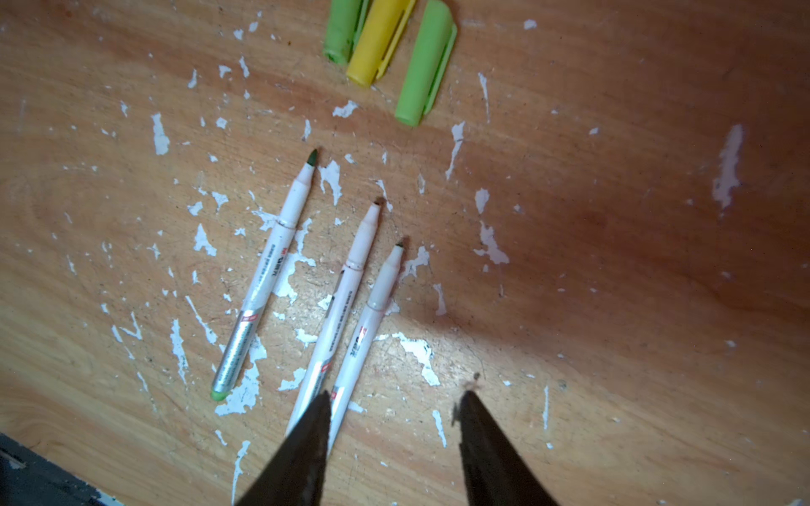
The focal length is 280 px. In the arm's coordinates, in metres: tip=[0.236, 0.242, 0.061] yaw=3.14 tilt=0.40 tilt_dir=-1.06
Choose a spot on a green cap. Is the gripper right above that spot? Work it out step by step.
Green cap: at (437, 30)
Spot straight below the gripper: (411, 341)
Offset right in the picture ≈ 0.012 m
Offset up in the picture ≈ 0.126 m
Picture right, in the arm's axes = (cos(yaw), sin(yaw)) = (cos(3.14), sin(3.14)) = (-1.000, 0.002)
Picture up, in the arm's axes = (-sin(yaw), cos(yaw)) = (-0.002, -1.000)
Move = offset right × picture right + offset up × picture up = 0.012 × (-1.000, 0.002) + 0.126 × (-0.002, -1.000) = (-0.012, -0.126) m
Target = tip + move = (0.236, 0.242) + (-0.012, -0.126) = (0.224, 0.116) m
Distance to move = √((-0.012)² + (-0.126)²) = 0.127 m
Lined up (within 0.02 m)? 0.127 ≥ 0.02, so no
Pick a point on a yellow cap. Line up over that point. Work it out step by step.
Yellow cap: at (361, 71)
Spot straight below the gripper: (411, 341)
Offset right in the picture ≈ -0.019 m
Offset up in the picture ≈ 0.115 m
Picture right, in the arm's axes = (cos(yaw), sin(yaw)) = (cos(3.14), sin(3.14)) = (-1.000, 0.002)
Picture up, in the arm's axes = (-sin(yaw), cos(yaw)) = (-0.002, -1.000)
Move = offset right × picture right + offset up × picture up = -0.019 × (-1.000, 0.002) + 0.115 × (-0.002, -1.000) = (0.019, -0.115) m
Target = tip + move = (0.236, 0.242) + (0.019, -0.115) = (0.255, 0.127) m
Distance to move = √(0.019² + (-0.115)²) = 0.117 m
Lined up already (within 0.02 m)? 0.117 ≥ 0.02, so no
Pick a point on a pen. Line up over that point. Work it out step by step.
Pen: at (279, 239)
Spot straight below the gripper: (411, 341)
Offset right in the picture ≈ -0.061 m
Offset up in the picture ≈ 0.048 m
Picture right, in the arm's axes = (cos(yaw), sin(yaw)) = (cos(3.14), sin(3.14)) = (-1.000, 0.002)
Picture up, in the arm's axes = (-sin(yaw), cos(yaw)) = (-0.002, -1.000)
Move = offset right × picture right + offset up × picture up = -0.061 × (-1.000, 0.002) + 0.048 × (-0.002, -1.000) = (0.061, -0.048) m
Target = tip + move = (0.236, 0.242) + (0.061, -0.048) = (0.297, 0.194) m
Distance to move = √(0.061² + (-0.048)²) = 0.078 m
Lined up already (within 0.02 m)? 0.078 ≥ 0.02, so no
